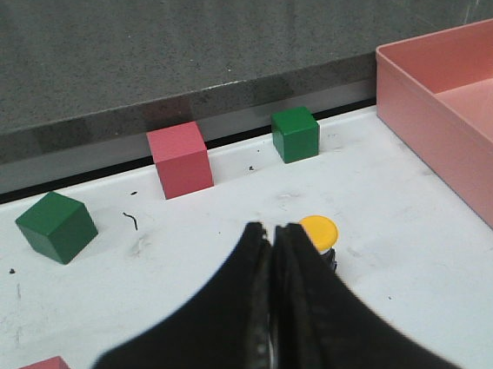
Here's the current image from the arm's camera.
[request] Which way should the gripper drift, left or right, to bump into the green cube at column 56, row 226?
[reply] Left.
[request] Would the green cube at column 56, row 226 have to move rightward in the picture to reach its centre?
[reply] Yes.
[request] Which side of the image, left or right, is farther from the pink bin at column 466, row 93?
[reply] Left.
